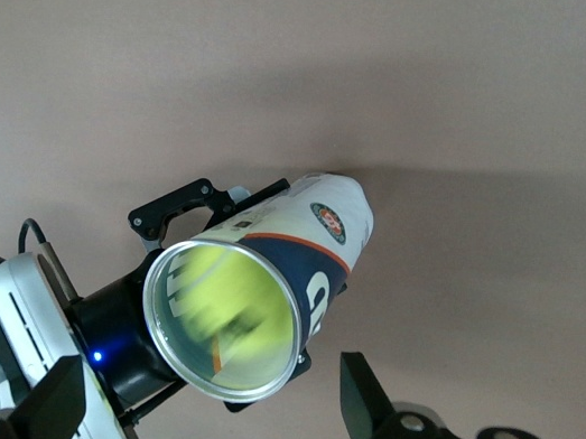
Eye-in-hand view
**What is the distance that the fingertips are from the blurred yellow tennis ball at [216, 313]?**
The blurred yellow tennis ball at [216, 313] is 4.9cm away.

